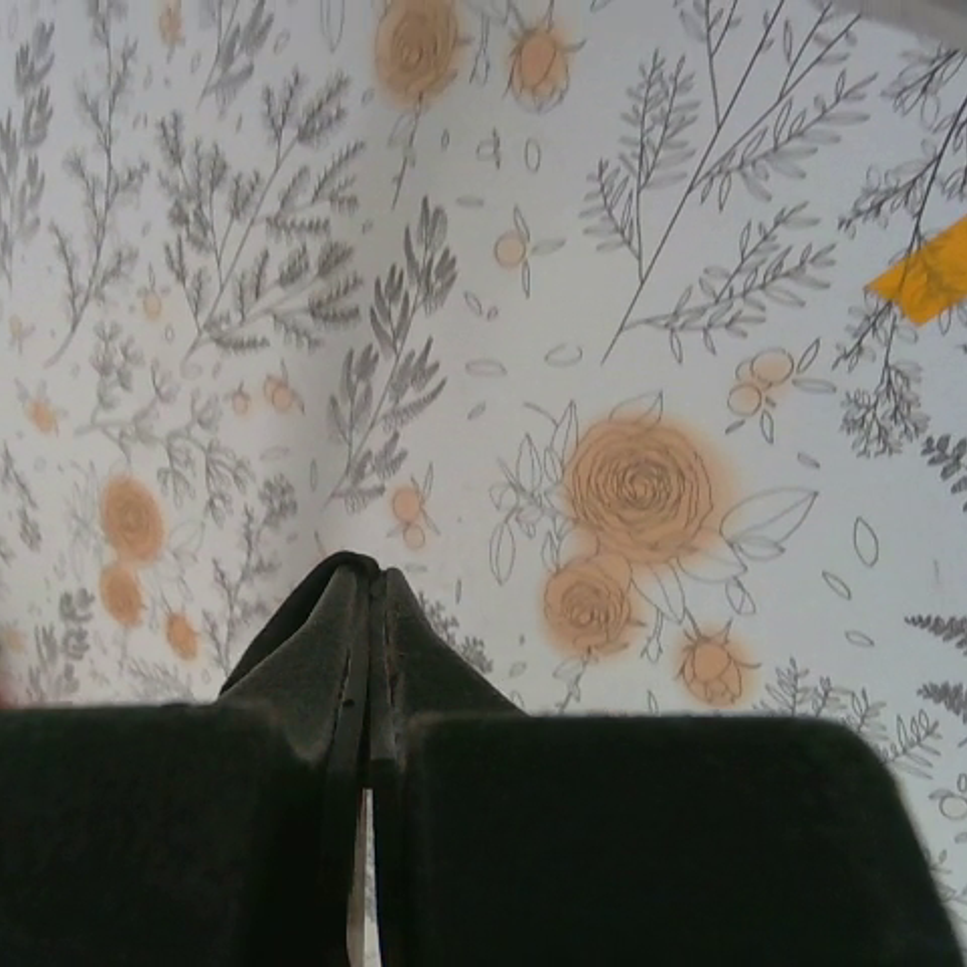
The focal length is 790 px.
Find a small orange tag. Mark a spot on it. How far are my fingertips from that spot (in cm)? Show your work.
Where the fingertips would meet: pixel (373, 582), depth: about 14.9 cm
Small orange tag: pixel (963, 256), depth: about 17.4 cm
Ahead = object depth - fingertip depth = 17.4 - 14.9 = 2.5 cm
Right of the fingertips: about 13.0 cm
Down from the fingertips: about -6.9 cm
Total distance = sqrt(ahead^2 + right^2 + down^2) = sqrt(2.5^2 + 13.0^2 + (-6.9)^2) = 14.9 cm
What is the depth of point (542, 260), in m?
0.223
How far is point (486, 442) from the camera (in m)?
0.247
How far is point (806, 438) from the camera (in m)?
0.199
